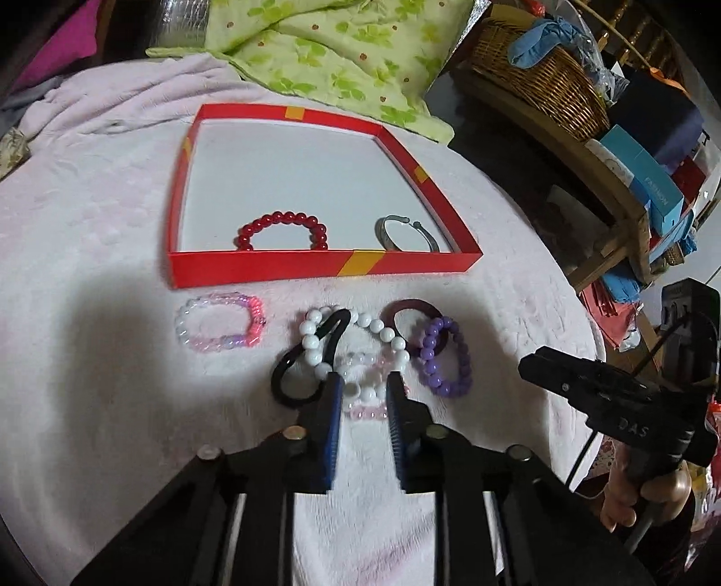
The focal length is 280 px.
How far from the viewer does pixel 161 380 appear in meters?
0.12

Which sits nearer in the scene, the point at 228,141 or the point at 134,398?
the point at 134,398

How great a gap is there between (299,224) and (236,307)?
0.09 metres

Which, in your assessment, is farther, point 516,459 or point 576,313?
point 576,313

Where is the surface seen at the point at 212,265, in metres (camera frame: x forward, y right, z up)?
(0.141, -0.084, 0.025)

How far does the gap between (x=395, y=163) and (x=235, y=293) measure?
0.956 feet

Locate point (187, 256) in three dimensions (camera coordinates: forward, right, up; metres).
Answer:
(0.126, -0.093, 0.029)

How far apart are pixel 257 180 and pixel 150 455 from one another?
8.88 inches

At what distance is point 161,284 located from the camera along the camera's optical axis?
0.470ft

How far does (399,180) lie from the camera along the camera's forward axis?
318mm

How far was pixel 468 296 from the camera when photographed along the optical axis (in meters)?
0.25

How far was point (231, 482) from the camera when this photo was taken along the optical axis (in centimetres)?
6.3

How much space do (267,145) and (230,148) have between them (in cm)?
4.2

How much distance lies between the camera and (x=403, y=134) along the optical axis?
515mm

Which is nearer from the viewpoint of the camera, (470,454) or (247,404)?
(470,454)

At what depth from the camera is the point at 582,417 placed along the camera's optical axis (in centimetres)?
24.2

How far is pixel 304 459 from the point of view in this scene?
72 millimetres
